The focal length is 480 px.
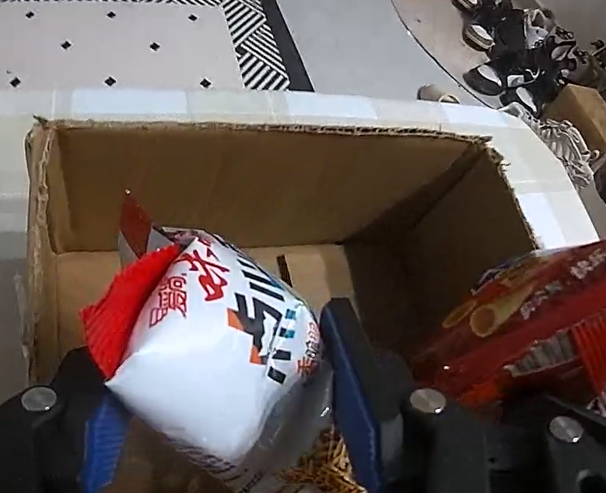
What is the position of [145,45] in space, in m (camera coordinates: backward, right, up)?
(-1.154, -0.417, 0.536)

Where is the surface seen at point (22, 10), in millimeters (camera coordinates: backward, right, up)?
(-1072, -790, 662)

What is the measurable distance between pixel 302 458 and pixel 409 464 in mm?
45

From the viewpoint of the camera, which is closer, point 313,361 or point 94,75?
point 313,361

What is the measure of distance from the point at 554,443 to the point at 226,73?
1250mm

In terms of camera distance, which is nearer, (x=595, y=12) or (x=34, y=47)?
(x=34, y=47)

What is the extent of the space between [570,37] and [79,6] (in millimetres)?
2143

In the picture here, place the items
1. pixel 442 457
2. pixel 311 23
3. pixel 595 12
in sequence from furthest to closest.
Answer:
pixel 595 12
pixel 311 23
pixel 442 457

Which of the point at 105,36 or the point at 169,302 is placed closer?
the point at 169,302

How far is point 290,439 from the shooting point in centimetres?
11.1

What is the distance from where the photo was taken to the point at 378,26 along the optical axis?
5.287 ft

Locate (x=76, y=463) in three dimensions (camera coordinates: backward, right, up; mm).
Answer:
(-67, -36, -37)

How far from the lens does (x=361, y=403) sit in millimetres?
89

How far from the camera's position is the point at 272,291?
0.115 m

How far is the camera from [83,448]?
71 mm

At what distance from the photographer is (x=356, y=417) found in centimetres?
9.0

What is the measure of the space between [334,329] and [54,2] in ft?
4.723

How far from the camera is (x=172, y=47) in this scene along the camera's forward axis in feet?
3.876

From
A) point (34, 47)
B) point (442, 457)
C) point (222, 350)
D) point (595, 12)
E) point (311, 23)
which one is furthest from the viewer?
point (595, 12)

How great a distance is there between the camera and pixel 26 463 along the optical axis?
2.36 inches

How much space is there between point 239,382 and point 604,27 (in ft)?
8.821

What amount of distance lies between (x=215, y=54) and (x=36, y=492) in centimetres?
130.9

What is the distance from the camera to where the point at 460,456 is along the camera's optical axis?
2.77 inches
